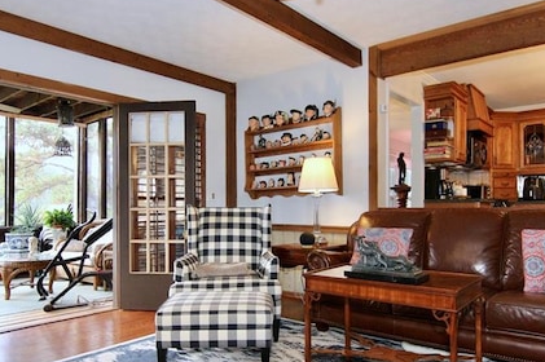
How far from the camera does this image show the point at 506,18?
380 centimetres

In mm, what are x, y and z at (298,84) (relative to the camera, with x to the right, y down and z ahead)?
(286, -1073, 5007)

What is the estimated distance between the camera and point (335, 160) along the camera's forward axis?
4478 millimetres

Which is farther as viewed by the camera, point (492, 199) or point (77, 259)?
point (492, 199)

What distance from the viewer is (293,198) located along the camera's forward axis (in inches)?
197

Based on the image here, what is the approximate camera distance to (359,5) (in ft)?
11.6

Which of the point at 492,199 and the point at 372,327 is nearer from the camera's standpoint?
the point at 372,327

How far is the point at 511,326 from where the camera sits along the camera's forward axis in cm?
252

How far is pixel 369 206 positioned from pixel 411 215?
2.59ft

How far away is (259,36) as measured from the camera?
13.6ft

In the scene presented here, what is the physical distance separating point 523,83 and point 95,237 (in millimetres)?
5597

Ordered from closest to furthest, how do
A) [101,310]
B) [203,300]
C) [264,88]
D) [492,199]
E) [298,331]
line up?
[203,300], [298,331], [101,310], [264,88], [492,199]

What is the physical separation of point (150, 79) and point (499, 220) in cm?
358

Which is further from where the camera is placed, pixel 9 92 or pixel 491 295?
pixel 9 92

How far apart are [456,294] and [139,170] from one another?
11.4 feet

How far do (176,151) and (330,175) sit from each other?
1645 mm

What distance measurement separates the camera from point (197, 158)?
16.7 ft

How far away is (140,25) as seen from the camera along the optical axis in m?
3.84

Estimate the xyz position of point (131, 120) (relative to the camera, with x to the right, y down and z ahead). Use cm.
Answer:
(-148, -62, 456)

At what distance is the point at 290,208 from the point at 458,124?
2.39m

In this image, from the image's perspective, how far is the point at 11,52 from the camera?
141 inches

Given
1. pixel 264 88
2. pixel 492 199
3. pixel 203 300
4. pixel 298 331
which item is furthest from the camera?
pixel 492 199

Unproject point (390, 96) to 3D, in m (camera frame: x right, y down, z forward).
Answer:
(1.23, -0.88, 4.68)
